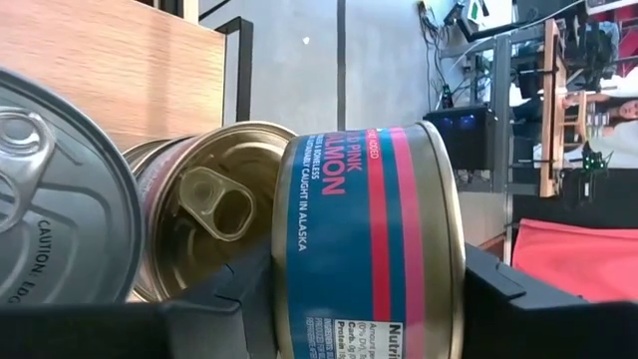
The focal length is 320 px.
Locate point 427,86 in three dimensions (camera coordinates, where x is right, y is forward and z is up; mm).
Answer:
(828, 2612, 754)

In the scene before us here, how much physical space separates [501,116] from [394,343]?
2.750m

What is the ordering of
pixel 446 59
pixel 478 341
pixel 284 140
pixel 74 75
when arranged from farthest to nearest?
pixel 446 59 > pixel 74 75 > pixel 284 140 > pixel 478 341

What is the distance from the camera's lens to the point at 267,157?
0.135 meters

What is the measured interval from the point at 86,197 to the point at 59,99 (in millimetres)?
27

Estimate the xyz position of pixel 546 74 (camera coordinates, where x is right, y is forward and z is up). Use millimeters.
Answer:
(1573, 2266, 744)

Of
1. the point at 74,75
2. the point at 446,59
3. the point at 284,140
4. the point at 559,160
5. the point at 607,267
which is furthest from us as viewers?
the point at 607,267

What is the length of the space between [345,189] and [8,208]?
8.2 cm

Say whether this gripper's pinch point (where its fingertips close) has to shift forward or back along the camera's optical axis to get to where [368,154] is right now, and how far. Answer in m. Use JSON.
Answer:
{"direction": "back", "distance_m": 0.021}

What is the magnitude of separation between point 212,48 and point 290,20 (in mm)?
1472

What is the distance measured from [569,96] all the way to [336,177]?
314.5 centimetres

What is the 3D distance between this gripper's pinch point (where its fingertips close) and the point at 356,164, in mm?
32

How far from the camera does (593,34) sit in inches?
98.52

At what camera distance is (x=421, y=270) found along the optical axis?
73 millimetres

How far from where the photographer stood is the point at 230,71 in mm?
246

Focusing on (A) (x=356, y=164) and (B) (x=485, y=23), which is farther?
(B) (x=485, y=23)

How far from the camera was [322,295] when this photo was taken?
0.075 m

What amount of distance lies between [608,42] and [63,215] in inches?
144.91

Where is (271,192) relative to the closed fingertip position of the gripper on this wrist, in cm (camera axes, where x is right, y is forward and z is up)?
(-3.3, 2.7, 1.3)

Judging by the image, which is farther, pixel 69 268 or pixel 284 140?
pixel 284 140

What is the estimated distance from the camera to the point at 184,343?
3.8cm

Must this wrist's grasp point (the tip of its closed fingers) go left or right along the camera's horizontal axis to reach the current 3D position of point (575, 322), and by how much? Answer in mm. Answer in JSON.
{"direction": "right", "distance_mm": 24}

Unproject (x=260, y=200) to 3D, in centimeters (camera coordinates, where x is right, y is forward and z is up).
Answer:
(-2.7, 13.4, -0.9)

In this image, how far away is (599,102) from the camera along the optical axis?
267.3 cm

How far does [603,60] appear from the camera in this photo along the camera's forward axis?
254.0 centimetres

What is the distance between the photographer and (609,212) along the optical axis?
319.5 centimetres

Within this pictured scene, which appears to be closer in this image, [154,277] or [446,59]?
[154,277]
